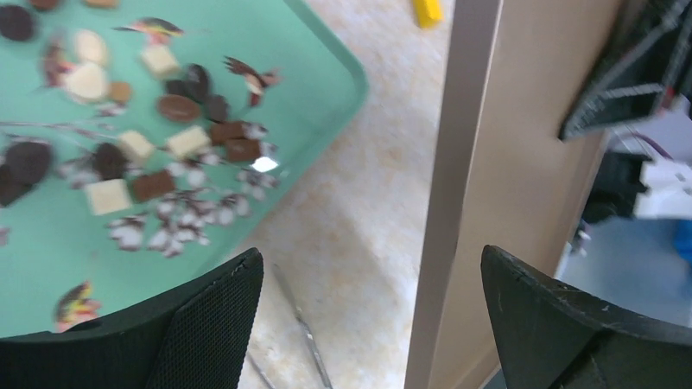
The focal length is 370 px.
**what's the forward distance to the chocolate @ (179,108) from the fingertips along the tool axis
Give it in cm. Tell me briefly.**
The chocolate @ (179,108): 21.6 centimeters.

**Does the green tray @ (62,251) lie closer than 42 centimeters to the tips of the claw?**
Yes.

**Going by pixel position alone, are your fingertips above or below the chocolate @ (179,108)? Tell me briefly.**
In the image, the fingertips are below the chocolate @ (179,108).

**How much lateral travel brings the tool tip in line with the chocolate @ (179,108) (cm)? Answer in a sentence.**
I'd say 18.3 centimeters left.

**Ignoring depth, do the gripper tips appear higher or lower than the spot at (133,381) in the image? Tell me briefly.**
The gripper tips are higher in the image.

